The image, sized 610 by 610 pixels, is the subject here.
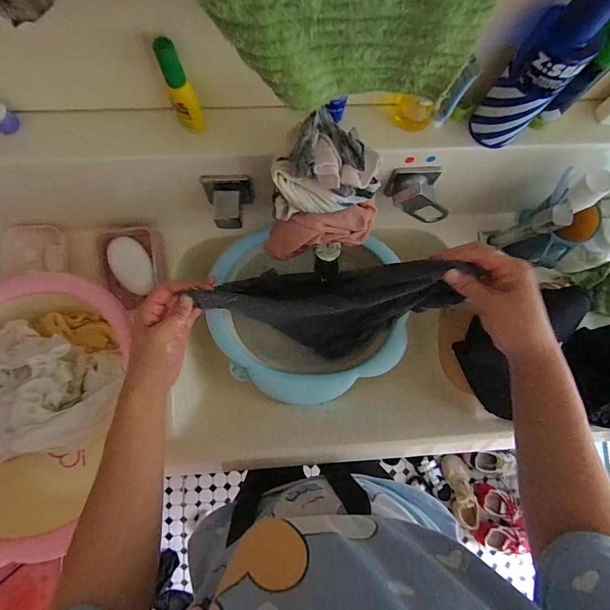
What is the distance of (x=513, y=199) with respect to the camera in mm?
569

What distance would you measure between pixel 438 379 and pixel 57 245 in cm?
63.8

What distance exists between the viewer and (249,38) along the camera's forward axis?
21.8cm

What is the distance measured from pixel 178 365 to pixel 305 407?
24.7 centimetres

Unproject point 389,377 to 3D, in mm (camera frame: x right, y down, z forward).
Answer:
(147, 125, 614)

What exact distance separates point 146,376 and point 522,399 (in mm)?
367

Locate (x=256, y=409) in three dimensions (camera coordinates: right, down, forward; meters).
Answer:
(-0.078, 0.167, 0.566)

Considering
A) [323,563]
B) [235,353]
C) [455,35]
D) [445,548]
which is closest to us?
[455,35]

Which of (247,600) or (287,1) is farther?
(247,600)

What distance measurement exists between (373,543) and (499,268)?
0.259 m

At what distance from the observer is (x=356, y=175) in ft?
1.132

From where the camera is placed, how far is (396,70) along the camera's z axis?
26.0cm

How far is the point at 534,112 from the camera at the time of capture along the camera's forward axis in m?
0.356

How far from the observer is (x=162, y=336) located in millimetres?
361

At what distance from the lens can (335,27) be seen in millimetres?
222

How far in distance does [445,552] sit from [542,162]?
0.519m

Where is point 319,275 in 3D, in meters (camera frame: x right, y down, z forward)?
(0.018, -0.038, 0.455)

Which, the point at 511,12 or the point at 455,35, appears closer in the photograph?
the point at 455,35

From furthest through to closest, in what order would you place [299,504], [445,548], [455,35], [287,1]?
[299,504] → [445,548] → [455,35] → [287,1]

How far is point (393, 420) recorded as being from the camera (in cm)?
55.1

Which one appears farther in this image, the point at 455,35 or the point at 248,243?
the point at 248,243

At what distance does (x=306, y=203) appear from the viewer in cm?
37.9

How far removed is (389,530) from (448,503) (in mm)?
1143
